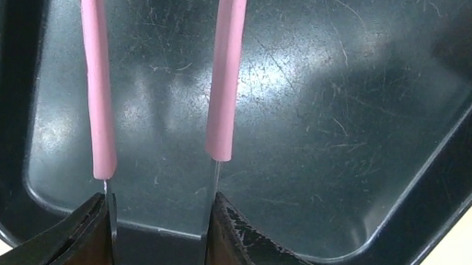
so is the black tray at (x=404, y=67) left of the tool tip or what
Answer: no
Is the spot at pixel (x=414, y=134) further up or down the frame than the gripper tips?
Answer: up
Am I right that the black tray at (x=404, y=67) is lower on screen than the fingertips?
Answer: no
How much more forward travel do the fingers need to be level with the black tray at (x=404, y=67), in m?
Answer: 0.067 m
